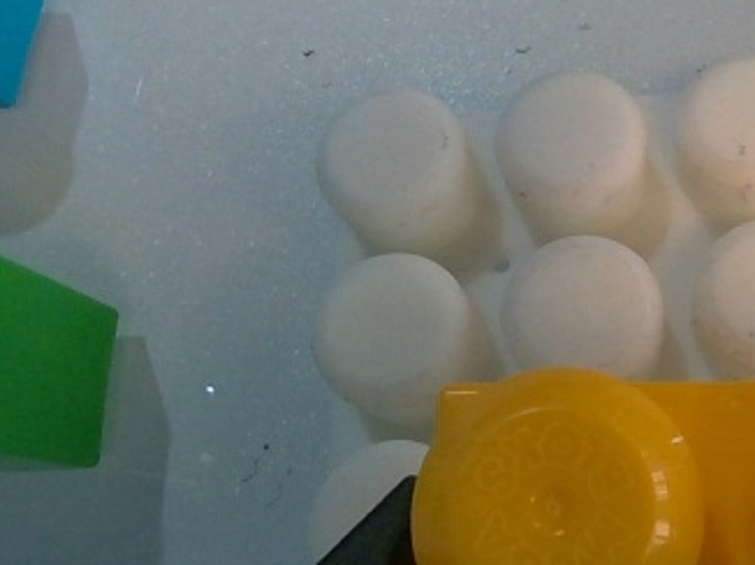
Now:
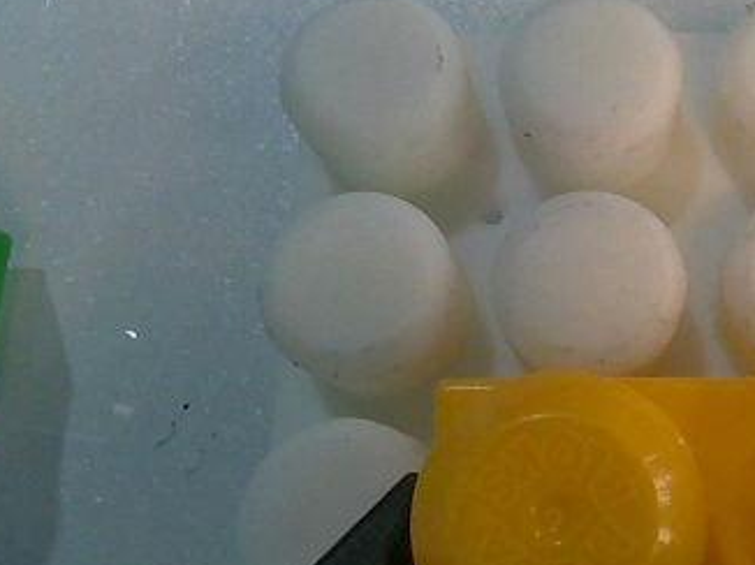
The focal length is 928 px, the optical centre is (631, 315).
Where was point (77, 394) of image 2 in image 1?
[173, 440]
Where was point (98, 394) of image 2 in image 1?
[190, 439]
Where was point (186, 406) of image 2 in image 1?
[262, 445]
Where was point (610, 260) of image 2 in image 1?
[601, 296]
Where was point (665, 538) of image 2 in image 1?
moved
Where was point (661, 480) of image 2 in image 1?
moved
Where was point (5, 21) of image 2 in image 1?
[108, 133]
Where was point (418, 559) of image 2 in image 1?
on the gripper
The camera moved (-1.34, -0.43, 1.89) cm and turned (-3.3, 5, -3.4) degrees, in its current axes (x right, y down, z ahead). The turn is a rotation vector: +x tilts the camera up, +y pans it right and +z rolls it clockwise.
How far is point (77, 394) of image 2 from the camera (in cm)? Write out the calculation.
Match in image 1: (173, 440)
Lens distortion: small
Corrected for the turn = (173, 440) rotated by (3.3, -5, 3.4) degrees = (65, 360)
Shift in y = 360 - 394 = -34 px
Pixels from centre = 360 - 315 = 45 px
Depth = (focal length · move down - pixels from centre · move ahead) / shift = (928 · (-0.43) - 45 · 1.89) / (-34) = (-399.04 - 85.05) / (-34) = -484.09 / (-34) = 14.2 cm
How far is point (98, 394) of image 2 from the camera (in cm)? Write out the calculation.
Match in image 1: (190, 439)
Lens distortion: small
Corrected for the turn = (190, 439) rotated by (3.3, -5, 3.4) degrees = (84, 360)
Shift in y = 360 - 394 = -34 px
Pixels from centre = 360 - 315 = 45 px
Depth = (focal length · move down - pixels from centre · move ahead) / shift = (928 · (-0.43) - 45 · 1.89) / (-34) = (-399.04 - 85.05) / (-34) = -484.09 / (-34) = 14.2 cm
